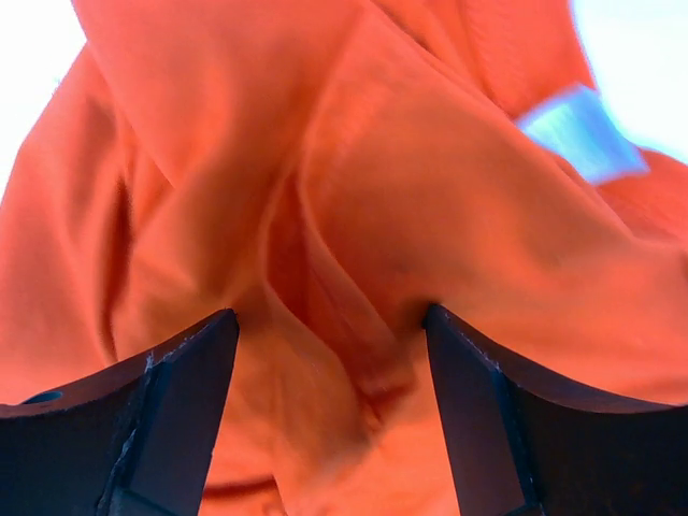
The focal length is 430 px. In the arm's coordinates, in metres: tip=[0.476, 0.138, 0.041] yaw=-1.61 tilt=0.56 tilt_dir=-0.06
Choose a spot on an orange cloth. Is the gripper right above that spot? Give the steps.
Orange cloth: pixel (314, 167)
Where the gripper would land: (331, 315)
Error right in the image ≈ -0.004 m
Error up in the image ≈ 0.051 m
Image right, in the arm's axes = (cos(yaw), sin(yaw)) = (cos(-1.61), sin(-1.61)) = (-0.039, -0.999)
Image up, in the arm's axes = (-sin(yaw), cos(yaw)) = (0.999, -0.039)
Move = error right × image right + error up × image up = -0.004 × (-0.039, -0.999) + 0.051 × (0.999, -0.039) = (0.051, 0.002) m
Target = tip + move = (0.476, 0.138) + (0.051, 0.002) = (0.527, 0.140) m
Length of the move = √(0.051² + 0.002²) = 0.051 m
Lined up (within 0.02 m)? 0.051 ≥ 0.02, so no
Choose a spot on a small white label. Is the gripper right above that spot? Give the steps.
Small white label: pixel (572, 124)
Where the gripper would land: (331, 315)
Error right in the image ≈ 0.075 m
Error up in the image ≈ 0.063 m
Image right, in the arm's axes = (cos(yaw), sin(yaw)) = (cos(-1.61), sin(-1.61)) = (-0.039, -0.999)
Image up, in the arm's axes = (-sin(yaw), cos(yaw)) = (0.999, -0.039)
Move = error right × image right + error up × image up = 0.075 × (-0.039, -0.999) + 0.063 × (0.999, -0.039) = (0.060, -0.077) m
Target = tip + move = (0.476, 0.138) + (0.060, -0.077) = (0.536, 0.061) m
Length of the move = √(0.060² + (-0.077)²) = 0.098 m
Lined up (within 0.02 m)? 0.098 ≥ 0.02, so no
